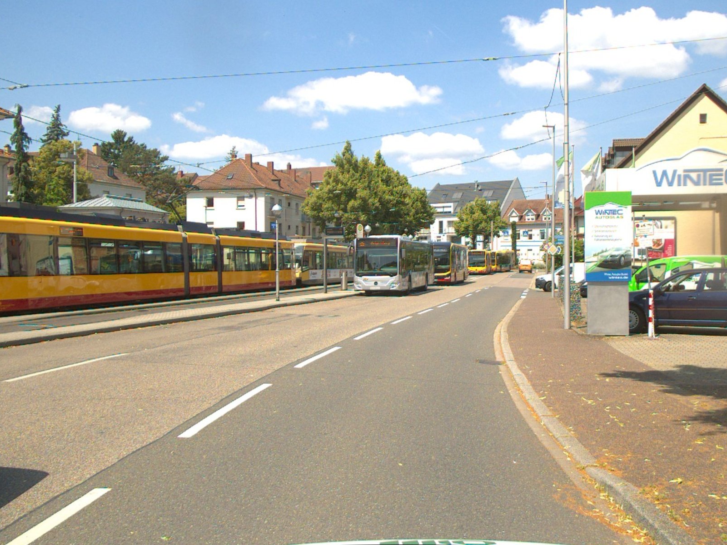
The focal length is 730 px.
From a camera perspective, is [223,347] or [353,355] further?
[223,347]

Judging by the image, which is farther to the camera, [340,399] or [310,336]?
[310,336]

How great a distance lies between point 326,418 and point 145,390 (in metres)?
2.87

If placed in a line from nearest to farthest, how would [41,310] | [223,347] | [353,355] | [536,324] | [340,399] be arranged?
1. [340,399]
2. [353,355]
3. [223,347]
4. [536,324]
5. [41,310]

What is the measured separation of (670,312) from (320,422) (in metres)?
11.4

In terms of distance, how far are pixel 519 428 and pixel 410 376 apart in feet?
11.8

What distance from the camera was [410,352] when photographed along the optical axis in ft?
44.3

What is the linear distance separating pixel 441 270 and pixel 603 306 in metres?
40.6

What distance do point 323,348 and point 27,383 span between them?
5.56 meters

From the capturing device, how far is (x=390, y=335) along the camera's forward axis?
54.6 feet

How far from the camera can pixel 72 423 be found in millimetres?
7366

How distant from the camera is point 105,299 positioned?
89.6 ft

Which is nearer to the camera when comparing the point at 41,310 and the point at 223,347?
the point at 223,347

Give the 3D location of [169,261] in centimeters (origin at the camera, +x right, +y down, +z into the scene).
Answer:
(-845, -47, 3243)

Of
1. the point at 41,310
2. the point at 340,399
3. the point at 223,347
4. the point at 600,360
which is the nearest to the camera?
the point at 340,399

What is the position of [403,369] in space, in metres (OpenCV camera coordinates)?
(0.61, 1.42, 11.17)

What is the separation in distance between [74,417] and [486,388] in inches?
196

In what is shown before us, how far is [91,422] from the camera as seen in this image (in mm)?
7482

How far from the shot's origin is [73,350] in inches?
527

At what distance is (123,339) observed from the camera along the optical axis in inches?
607

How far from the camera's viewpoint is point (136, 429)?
718 centimetres

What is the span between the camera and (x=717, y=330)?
54.7 ft

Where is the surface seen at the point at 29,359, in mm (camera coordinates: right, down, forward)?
(-5360, 1332, 12077)
